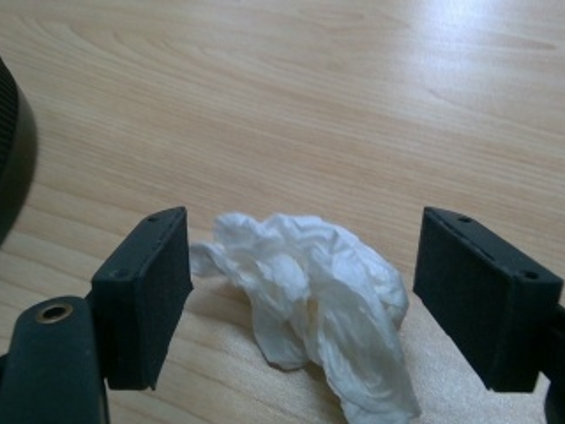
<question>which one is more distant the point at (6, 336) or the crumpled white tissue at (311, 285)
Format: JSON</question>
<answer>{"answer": "point at (6, 336)"}</answer>
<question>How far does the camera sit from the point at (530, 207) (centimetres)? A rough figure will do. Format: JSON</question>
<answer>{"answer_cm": 14}</answer>
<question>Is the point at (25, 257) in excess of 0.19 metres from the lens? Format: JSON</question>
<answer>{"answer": false}</answer>
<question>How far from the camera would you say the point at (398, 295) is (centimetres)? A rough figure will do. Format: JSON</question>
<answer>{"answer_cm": 9}</answer>
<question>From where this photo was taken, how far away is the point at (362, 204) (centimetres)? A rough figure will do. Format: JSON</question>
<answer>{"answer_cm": 15}</answer>
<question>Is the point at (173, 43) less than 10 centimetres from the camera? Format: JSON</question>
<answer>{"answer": false}</answer>
